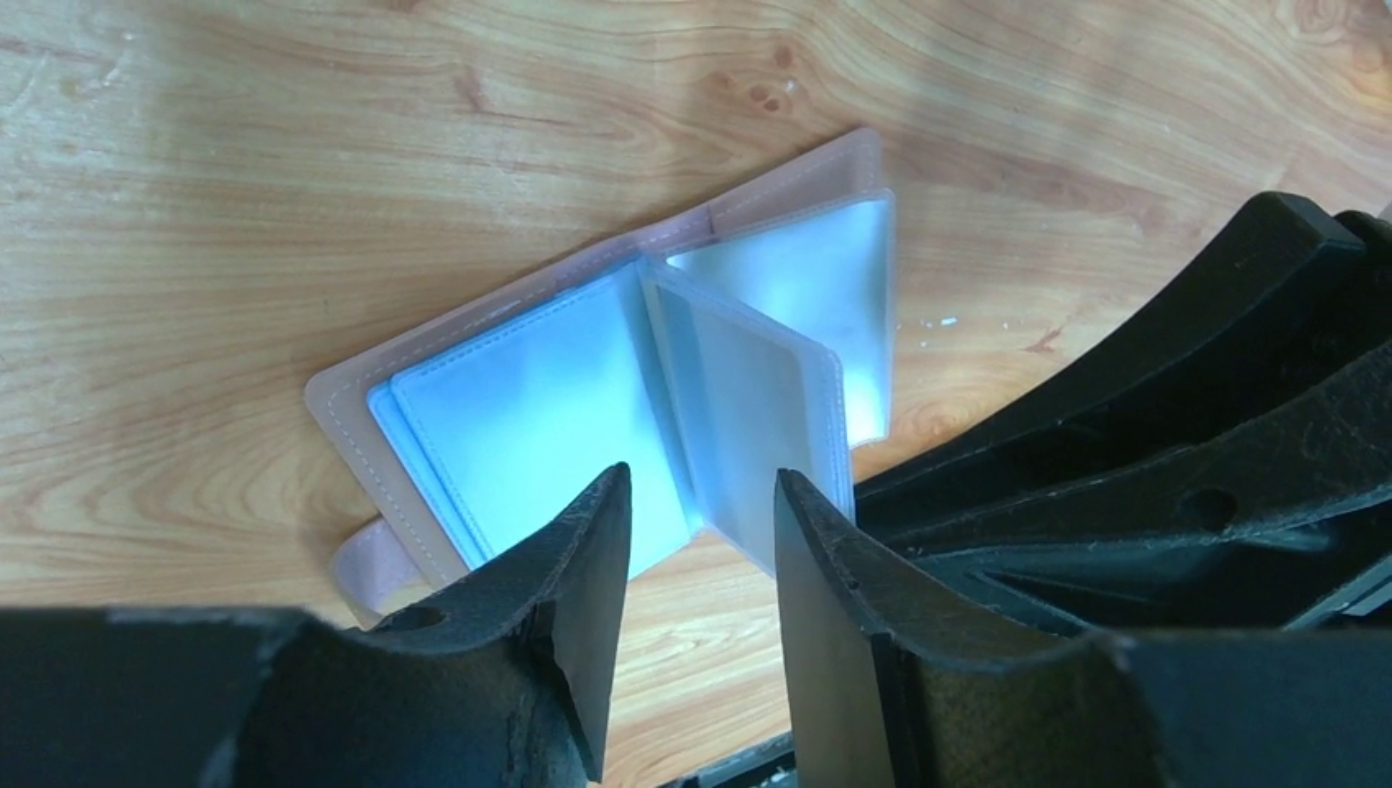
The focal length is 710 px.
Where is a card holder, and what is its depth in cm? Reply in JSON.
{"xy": [519, 393], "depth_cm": 16.6}
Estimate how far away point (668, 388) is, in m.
0.187
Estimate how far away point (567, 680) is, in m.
0.077
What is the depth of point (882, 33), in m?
0.188
